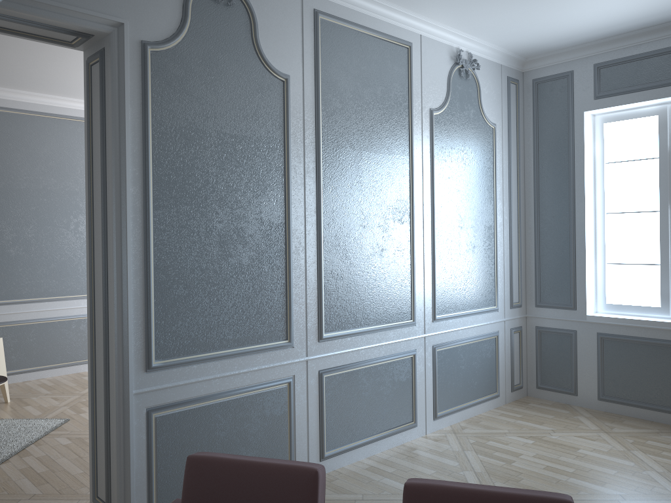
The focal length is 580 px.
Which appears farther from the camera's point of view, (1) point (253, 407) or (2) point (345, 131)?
(2) point (345, 131)

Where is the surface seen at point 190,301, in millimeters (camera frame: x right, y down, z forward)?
(-669, 278, 2677)

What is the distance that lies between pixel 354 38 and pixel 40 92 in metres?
3.60

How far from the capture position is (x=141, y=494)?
2.51 metres

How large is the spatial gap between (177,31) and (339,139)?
3.56 ft

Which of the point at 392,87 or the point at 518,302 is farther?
the point at 518,302

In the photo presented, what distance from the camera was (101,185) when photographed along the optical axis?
8.20 ft

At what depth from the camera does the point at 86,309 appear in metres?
5.91

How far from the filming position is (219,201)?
2786 mm

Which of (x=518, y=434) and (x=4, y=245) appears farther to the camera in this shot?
(x=4, y=245)

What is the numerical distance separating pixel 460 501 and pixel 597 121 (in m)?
3.77

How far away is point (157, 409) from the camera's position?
101 inches

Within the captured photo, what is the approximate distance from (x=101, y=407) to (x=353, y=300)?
1.47m

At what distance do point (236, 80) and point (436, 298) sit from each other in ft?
6.55

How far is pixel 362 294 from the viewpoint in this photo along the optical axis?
11.3ft

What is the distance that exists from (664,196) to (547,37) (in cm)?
142

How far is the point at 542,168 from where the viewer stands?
466cm

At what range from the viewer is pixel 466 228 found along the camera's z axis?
420 cm

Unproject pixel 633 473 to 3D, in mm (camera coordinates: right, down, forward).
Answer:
(1641, 1275, 3194)

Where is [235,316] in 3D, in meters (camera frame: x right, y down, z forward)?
(-0.49, 0.37, 2.84)

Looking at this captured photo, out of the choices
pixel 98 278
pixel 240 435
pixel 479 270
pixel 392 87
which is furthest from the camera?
pixel 479 270

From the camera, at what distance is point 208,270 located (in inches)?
108

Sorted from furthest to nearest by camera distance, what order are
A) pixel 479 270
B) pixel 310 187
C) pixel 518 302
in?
1. pixel 518 302
2. pixel 479 270
3. pixel 310 187
